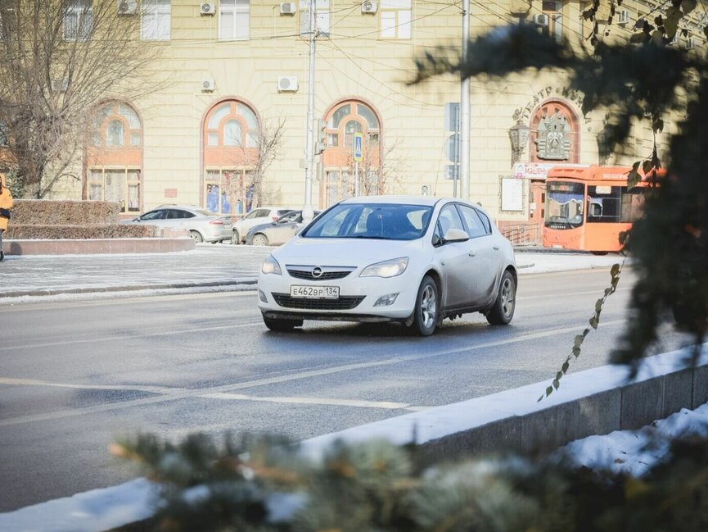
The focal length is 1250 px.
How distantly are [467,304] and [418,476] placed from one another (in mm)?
12719

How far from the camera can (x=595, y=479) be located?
193cm

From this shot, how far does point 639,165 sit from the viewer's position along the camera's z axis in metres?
2.76

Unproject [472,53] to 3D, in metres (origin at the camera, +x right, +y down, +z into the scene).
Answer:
(0.19, -0.34, 2.00)

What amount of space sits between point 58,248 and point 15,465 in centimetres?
2419

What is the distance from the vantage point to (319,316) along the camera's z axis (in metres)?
13.0

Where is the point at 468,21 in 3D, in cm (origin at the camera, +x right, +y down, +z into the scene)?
(20, -43, 218)

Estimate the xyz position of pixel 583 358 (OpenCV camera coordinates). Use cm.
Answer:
(210, 85, 1140)

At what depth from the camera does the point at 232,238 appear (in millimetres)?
46598

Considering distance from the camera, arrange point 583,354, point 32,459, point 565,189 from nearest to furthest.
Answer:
1. point 32,459
2. point 583,354
3. point 565,189

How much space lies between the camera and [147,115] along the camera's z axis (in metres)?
56.6

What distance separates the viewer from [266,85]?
56196 mm

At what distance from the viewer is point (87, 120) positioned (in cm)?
3666

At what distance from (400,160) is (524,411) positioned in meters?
50.1

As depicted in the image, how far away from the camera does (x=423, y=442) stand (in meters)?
3.91

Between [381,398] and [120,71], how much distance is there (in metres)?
28.9

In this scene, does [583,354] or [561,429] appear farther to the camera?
[583,354]

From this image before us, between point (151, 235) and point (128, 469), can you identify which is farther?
point (151, 235)

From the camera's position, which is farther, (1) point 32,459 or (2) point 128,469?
(1) point 32,459

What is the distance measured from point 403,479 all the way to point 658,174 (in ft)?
2.68

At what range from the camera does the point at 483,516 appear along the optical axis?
4.96 feet

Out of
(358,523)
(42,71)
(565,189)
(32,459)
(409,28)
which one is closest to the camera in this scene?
(358,523)

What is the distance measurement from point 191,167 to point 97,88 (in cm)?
2159
